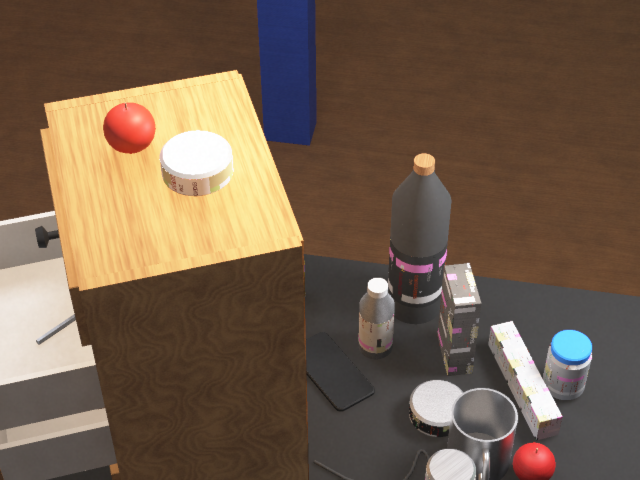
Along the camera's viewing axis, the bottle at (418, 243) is 1.83m out.
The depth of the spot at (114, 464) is 1.64m.
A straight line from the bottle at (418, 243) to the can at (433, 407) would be 0.24m long.
